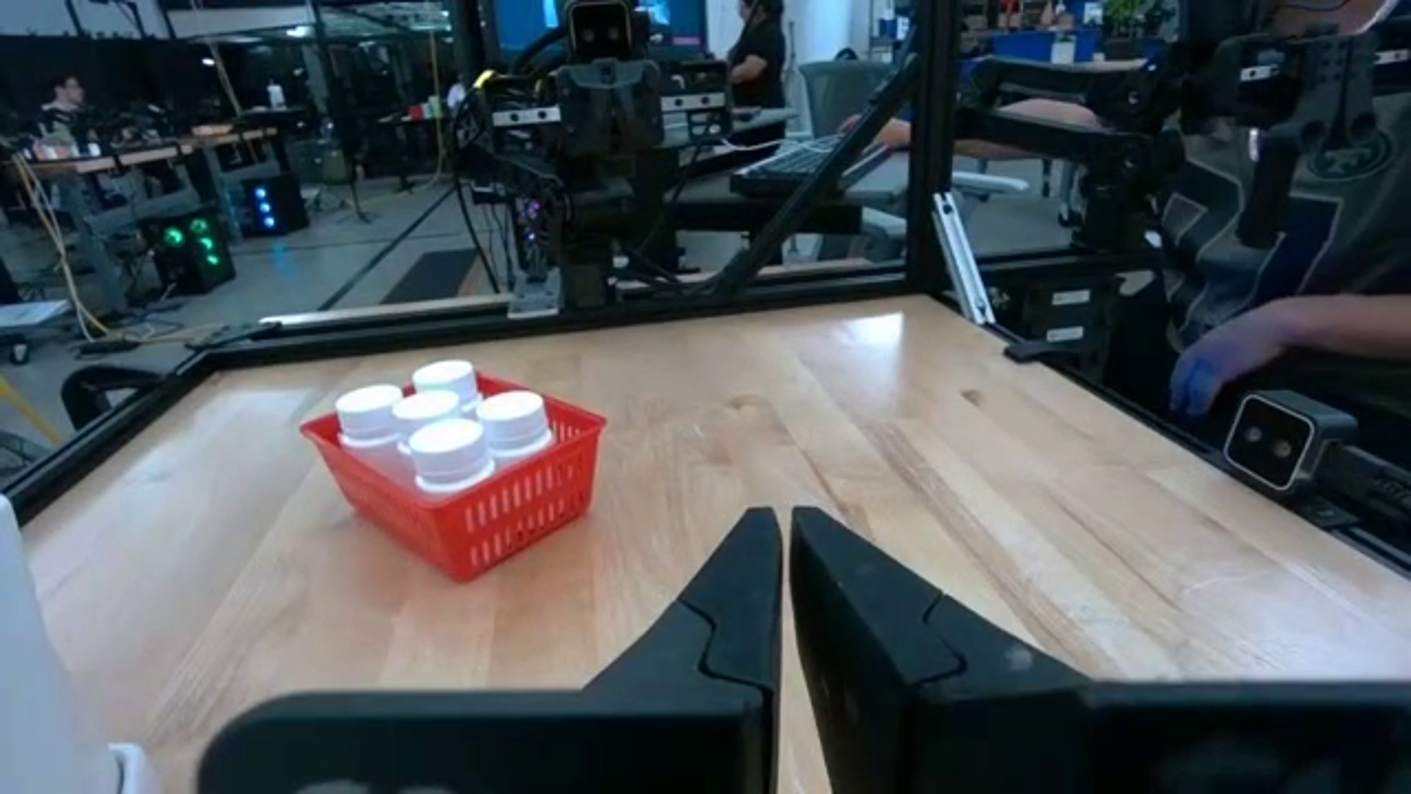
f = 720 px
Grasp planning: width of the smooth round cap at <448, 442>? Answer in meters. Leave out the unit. 0.035
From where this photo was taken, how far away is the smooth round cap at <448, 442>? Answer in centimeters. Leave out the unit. 35.7
